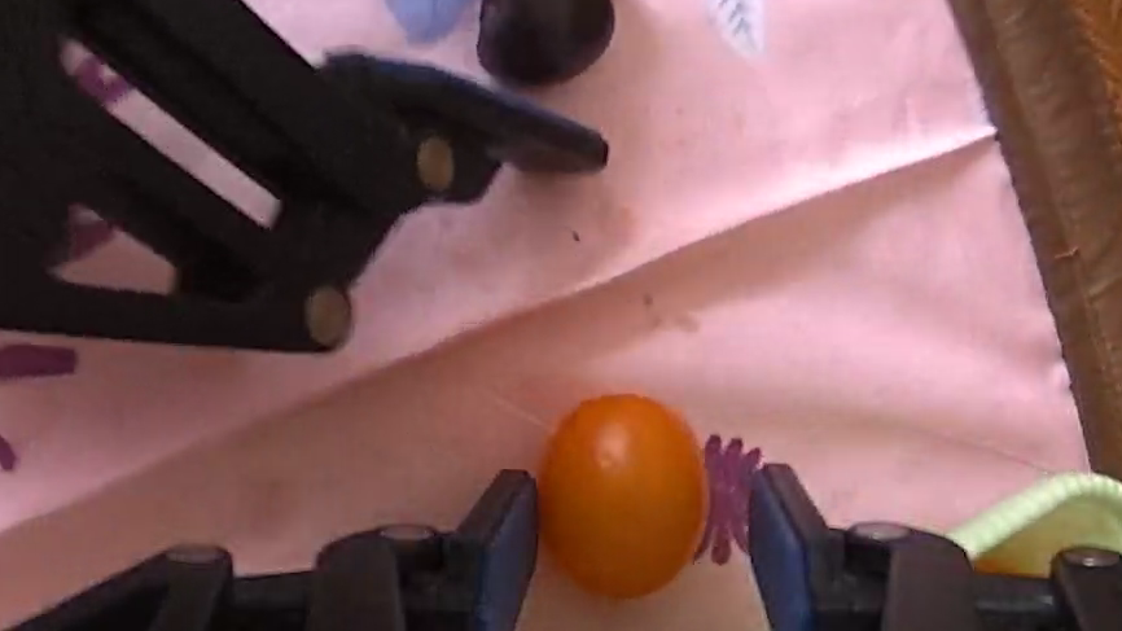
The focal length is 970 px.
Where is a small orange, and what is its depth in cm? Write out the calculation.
Pixel: (623, 470)
Opposite edges: (617, 395), (629, 597)
Apparent size = √((629 - 617)² + (597 - 395)²) = 202 px
Real size ≈ 3.3 cm
Depth = focal length · real size / apparent size = 970 · 3.3 / 202 = 15.8 cm
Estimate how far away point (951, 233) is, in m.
0.222
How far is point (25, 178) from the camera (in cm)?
7.6
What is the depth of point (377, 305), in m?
0.156
